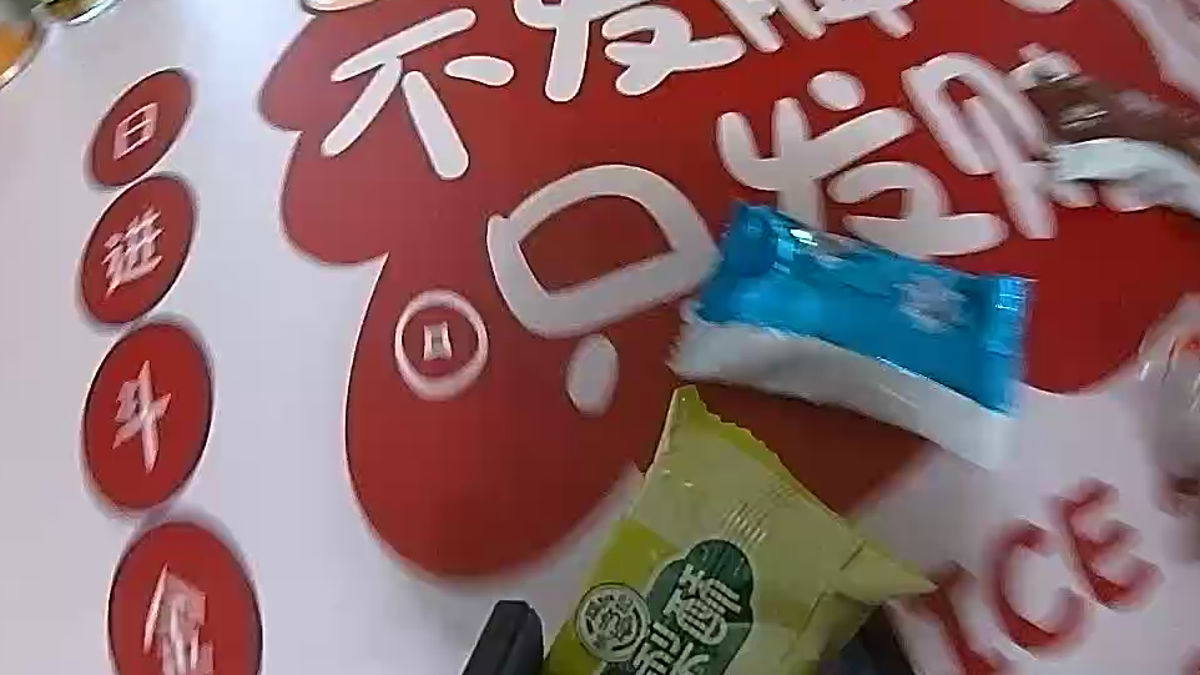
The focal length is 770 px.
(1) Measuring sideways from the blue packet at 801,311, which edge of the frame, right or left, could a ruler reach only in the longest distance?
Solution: left
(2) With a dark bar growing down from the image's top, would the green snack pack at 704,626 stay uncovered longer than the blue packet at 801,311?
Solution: yes
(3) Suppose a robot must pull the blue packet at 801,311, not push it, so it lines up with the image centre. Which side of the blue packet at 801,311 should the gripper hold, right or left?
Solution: left
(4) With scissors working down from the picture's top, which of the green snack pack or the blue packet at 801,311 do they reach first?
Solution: the blue packet
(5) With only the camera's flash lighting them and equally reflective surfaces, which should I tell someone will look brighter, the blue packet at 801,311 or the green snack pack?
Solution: the green snack pack
